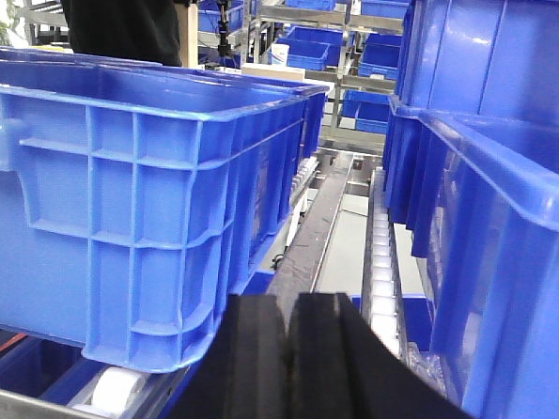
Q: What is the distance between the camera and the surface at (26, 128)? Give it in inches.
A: 10.1 in
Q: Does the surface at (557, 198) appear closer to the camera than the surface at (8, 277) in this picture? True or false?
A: True
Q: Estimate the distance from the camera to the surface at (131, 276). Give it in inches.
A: 10.7 in
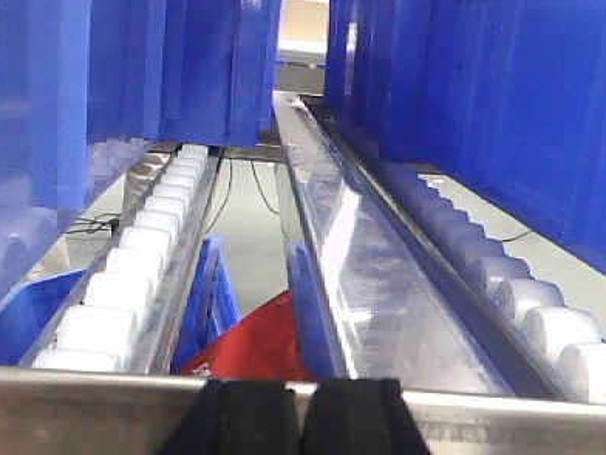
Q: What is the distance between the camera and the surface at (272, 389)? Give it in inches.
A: 4.1 in
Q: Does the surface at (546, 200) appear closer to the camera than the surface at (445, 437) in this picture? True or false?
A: False
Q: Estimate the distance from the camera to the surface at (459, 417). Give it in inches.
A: 6.5 in
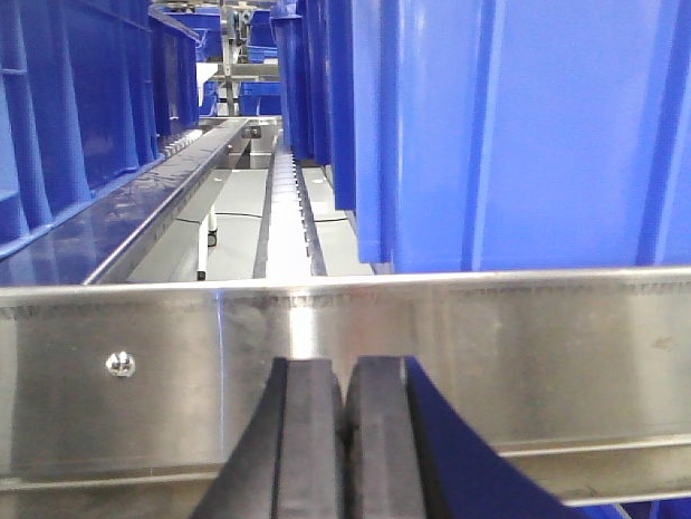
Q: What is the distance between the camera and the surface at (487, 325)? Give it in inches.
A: 8.7 in
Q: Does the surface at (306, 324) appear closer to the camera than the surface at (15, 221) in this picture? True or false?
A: True
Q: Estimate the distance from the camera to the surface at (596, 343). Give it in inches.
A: 8.7 in
